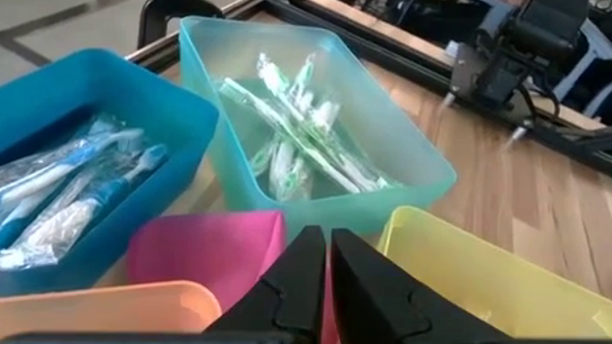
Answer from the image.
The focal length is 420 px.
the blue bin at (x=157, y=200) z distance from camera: 29.3 centimetres
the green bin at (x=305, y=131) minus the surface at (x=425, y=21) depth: -137.5 centimetres
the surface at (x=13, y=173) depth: 22.8 centimetres
